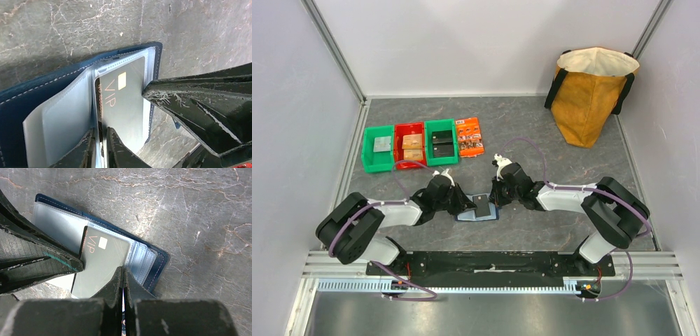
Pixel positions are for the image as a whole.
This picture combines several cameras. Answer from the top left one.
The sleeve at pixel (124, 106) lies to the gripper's right.
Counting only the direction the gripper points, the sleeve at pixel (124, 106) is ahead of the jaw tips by 2.2cm.
